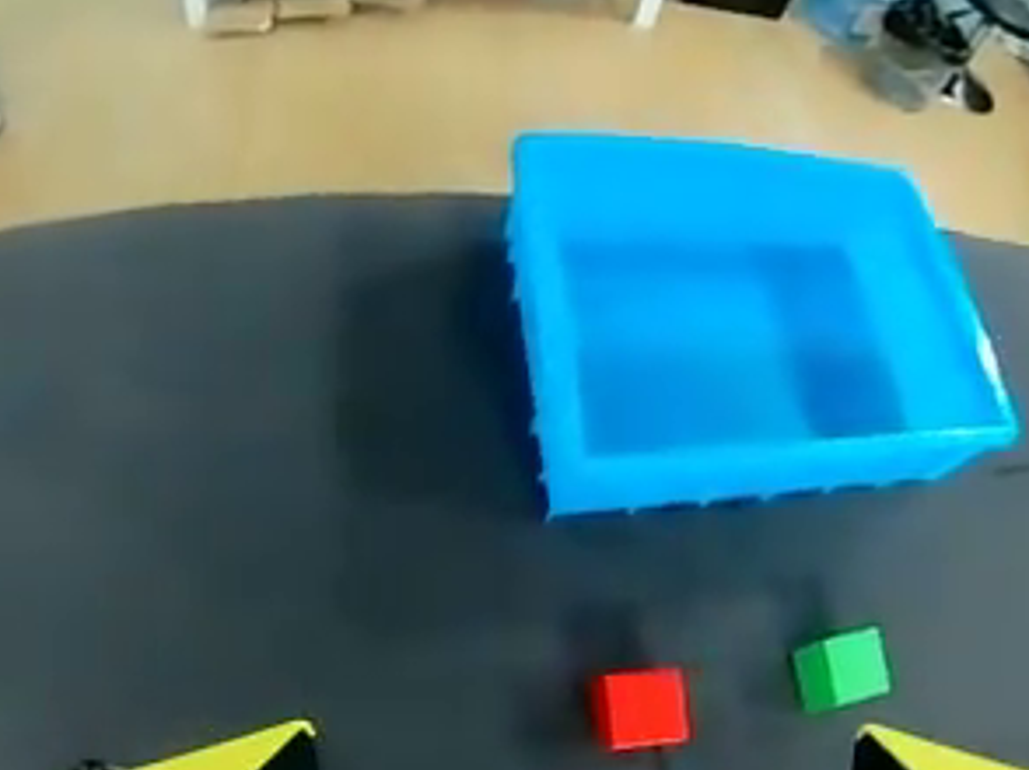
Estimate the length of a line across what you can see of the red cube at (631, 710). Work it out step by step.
Real size ~ 3.5 cm
Opposite edges: (593, 715), (683, 705)
Size in the image = sqrt((683 - 593)**2 + (715 - 705)**2) = 91 px
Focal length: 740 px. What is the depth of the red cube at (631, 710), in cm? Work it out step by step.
Depth = focal length * real size / size in the image = 740 * 3.5 / 91 = 28.5 cm
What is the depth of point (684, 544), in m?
0.33
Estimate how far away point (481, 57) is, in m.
1.45
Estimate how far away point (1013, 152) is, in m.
1.85
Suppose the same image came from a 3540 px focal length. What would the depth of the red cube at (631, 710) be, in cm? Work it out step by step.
Depth = focal length * real size / size in the image = 3540 * 3.5 / 91 = 136.2 cm
